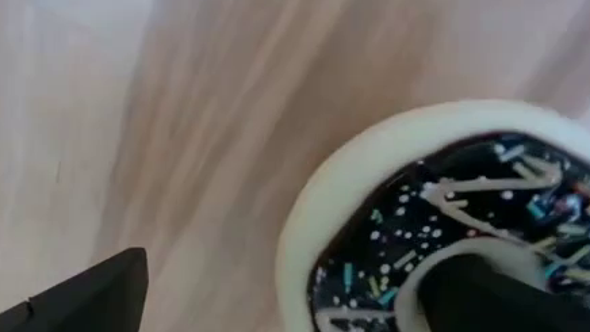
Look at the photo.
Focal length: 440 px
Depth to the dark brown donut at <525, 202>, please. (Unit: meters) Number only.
0.09
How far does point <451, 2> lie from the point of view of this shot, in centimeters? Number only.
10
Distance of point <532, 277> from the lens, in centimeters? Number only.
9
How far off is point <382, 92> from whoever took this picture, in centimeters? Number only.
10
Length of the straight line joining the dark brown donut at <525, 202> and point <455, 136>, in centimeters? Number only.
2
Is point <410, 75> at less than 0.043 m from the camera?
nope
